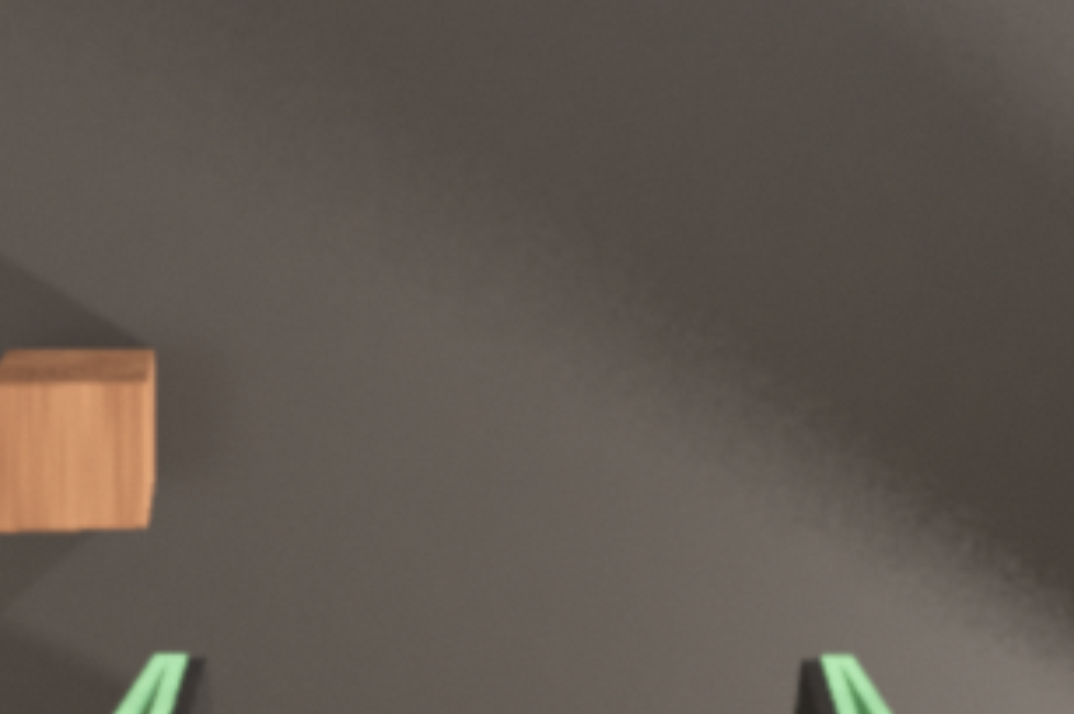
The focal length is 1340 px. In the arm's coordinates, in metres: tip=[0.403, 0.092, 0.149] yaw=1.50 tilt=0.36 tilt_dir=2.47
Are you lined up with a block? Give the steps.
Block: pixel (71, 439)
Going straight down, the gripper lands at: (380, 414)
Offset right in the picture: about -0.046 m
Offset up in the picture: about 0.005 m
Picture right, in the arm's axes = (cos(yaw), sin(yaw)) = (cos(1.50), sin(1.50)) = (0.071, 0.997)
Picture up, in the arm's axes = (-sin(yaw), cos(yaw)) = (-0.997, 0.071)
Move = offset right * picture right + offset up * picture up = -0.046 * (0.071, 0.997) + 0.005 * (-0.997, 0.071) = (-0.008, -0.046) m
Goal = tip + move = (0.403, 0.092) + (-0.008, -0.046) = (0.395, 0.046) m
Length of the move = sqrt((-0.008)^2 + (-0.046)^2) = 0.047 m
Lined up (within 0.02 m)? 0.047 >= 0.02, so no
